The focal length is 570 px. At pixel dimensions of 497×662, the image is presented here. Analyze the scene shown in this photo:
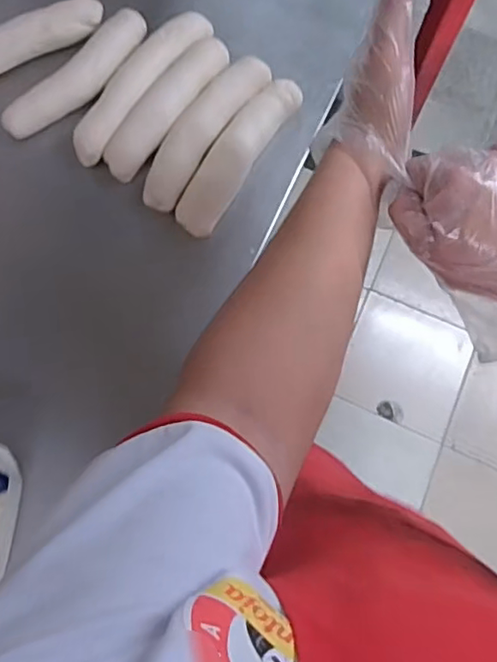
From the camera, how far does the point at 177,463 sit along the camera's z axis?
27.6cm

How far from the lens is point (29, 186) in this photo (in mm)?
726

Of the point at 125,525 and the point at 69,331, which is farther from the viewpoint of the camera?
the point at 69,331

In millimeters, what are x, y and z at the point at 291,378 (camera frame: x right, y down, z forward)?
(24, 27, 351)

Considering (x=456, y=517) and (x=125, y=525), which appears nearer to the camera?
(x=125, y=525)

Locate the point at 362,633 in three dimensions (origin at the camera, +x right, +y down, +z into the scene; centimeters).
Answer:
(4.5, 12.3, 25.2)

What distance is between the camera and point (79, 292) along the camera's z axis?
76.9cm

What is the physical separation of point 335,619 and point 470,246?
0.782ft

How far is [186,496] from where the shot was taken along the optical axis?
260mm

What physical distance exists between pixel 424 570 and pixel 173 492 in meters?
0.174

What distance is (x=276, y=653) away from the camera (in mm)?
214

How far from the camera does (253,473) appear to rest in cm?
29.4

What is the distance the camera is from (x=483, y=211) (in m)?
0.373

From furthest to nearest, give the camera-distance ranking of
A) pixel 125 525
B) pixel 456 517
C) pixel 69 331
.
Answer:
pixel 456 517
pixel 69 331
pixel 125 525

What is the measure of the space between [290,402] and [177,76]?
1.671 feet

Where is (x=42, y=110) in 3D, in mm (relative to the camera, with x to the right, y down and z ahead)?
(-258, -276, 668)

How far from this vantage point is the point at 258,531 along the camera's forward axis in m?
0.285

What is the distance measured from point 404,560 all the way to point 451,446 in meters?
1.218

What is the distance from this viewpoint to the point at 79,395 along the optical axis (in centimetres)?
75.8

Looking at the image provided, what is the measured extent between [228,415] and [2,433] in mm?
473

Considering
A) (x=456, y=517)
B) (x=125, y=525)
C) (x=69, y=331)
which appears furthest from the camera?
(x=456, y=517)

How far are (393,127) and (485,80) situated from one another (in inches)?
65.89
